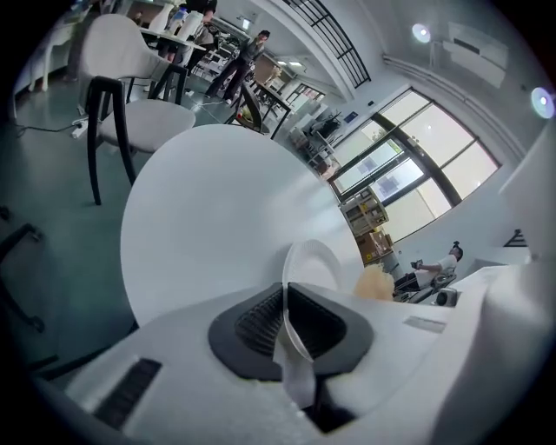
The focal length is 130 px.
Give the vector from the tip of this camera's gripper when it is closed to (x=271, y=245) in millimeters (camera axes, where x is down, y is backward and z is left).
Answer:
(-27, -28, 18)

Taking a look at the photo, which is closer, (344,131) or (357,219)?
(357,219)

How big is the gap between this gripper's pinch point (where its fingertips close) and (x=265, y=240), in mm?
48

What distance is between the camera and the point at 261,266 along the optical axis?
4.61 inches

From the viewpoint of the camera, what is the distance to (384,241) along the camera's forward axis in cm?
253.4

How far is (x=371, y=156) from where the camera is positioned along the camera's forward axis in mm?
3296

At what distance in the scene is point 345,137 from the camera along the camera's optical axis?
3640mm

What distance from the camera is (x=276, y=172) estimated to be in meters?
0.23

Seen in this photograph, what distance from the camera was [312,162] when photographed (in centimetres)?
360.7

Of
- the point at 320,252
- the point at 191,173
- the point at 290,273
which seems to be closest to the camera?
the point at 191,173

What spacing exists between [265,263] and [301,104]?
18.061 ft

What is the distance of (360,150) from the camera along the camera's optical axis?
3441 millimetres

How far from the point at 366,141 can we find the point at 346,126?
0.78 meters

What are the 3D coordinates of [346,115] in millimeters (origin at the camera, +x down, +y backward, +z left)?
(-3450, -3332, -2116)

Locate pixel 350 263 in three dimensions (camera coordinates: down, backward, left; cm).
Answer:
(10.2, -28.3, -16.5)

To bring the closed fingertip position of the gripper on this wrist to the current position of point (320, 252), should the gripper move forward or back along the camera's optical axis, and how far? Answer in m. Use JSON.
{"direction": "forward", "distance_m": 0.053}

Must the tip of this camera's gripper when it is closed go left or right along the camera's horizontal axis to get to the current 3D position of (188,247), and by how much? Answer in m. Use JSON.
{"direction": "left", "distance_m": 0.073}

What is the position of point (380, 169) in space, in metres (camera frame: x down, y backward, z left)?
(-1.508, -3.143, -2.872)

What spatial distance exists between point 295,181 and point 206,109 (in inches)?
92.41

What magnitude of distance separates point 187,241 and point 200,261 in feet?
0.06

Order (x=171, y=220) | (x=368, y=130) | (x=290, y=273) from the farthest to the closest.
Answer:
(x=368, y=130) > (x=290, y=273) > (x=171, y=220)

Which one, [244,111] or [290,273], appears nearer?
[290,273]

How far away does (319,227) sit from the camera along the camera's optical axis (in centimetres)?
24.7

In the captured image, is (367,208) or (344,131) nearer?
(367,208)

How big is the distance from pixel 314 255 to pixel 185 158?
0.18 metres

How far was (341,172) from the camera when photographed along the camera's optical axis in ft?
12.25

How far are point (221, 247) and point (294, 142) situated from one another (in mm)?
4274
